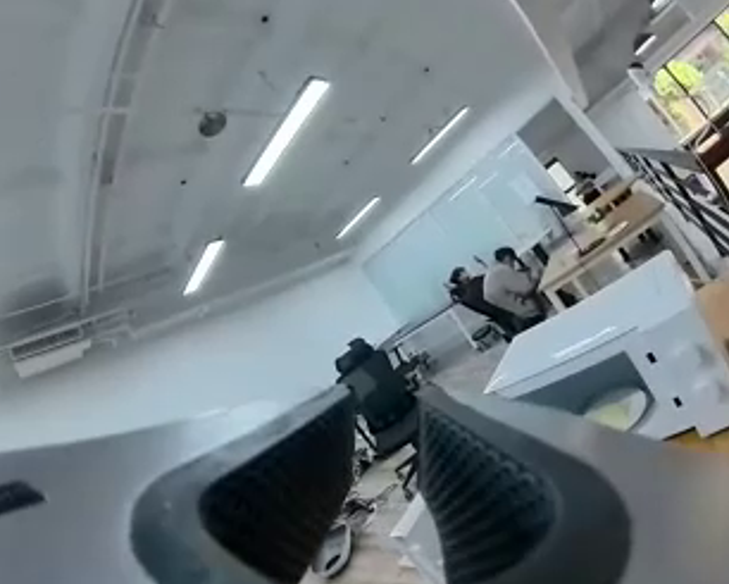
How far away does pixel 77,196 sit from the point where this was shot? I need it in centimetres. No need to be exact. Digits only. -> 256
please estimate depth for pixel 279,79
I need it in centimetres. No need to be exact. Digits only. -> 300
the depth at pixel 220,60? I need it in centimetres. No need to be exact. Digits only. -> 242
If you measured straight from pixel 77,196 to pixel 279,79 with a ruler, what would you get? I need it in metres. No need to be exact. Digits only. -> 2.12
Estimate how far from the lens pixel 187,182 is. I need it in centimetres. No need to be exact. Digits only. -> 353
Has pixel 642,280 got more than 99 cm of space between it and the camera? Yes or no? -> no
